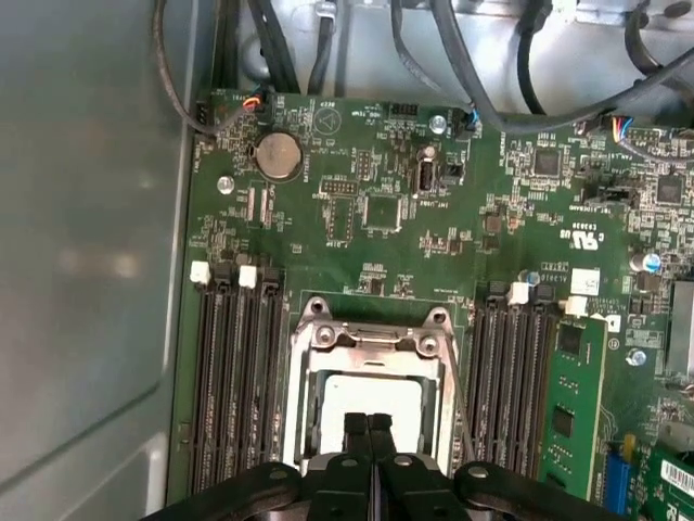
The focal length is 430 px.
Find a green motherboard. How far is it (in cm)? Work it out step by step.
Location: (392, 211)
Opposite edges: (183, 296), (670, 314)
Apparent size = √((670 - 183)² + (314 - 296)²) = 487 px
Physical size ≈ 22.5 cm
Distance from the camera = focal length × physical size / apparent size = 430 × 22.5 / 487 = 19.9 cm
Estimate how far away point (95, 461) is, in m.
0.140
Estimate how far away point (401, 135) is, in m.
0.197
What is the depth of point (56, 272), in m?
0.114
